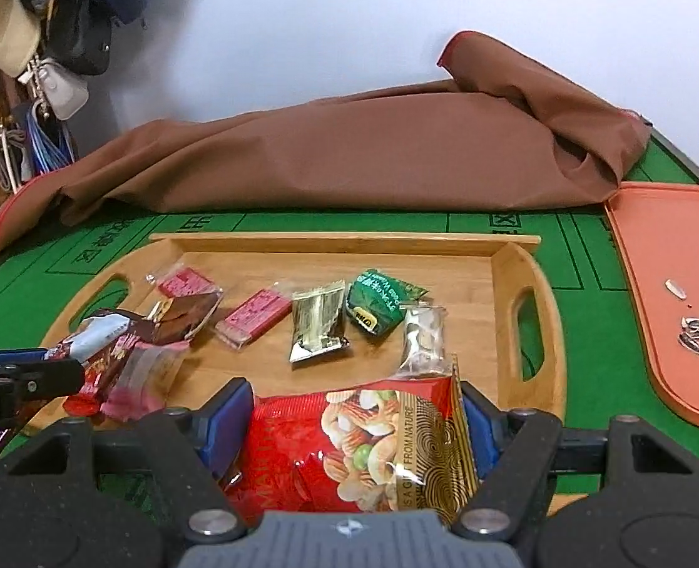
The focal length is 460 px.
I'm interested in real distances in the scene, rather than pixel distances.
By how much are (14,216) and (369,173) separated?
1.586 ft

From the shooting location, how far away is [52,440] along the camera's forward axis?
7.6cm

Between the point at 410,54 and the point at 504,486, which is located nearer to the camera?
the point at 504,486

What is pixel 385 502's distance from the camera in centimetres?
10.1

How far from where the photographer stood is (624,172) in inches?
19.34

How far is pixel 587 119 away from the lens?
51.7cm

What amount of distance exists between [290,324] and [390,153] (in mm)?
265

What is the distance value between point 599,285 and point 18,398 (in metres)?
0.403

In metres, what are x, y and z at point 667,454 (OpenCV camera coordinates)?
(0.060, 0.033, 0.069)

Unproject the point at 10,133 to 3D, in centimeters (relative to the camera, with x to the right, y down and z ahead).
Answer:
(-75.0, -32.9, 79.5)

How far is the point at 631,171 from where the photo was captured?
54.1 cm

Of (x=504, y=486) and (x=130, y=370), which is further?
(x=130, y=370)

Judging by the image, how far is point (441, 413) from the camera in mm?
120

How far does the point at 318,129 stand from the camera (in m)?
0.539

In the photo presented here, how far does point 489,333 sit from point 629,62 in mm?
845

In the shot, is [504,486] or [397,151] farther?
[397,151]

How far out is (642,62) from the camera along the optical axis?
2.521 ft

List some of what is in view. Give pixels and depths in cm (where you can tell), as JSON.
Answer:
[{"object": "clear-wrapped sweet", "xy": [423, 337]}, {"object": "red nut packet", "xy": [357, 453], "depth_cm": 11.0}, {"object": "green packet", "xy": [379, 303], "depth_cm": 32.1}]
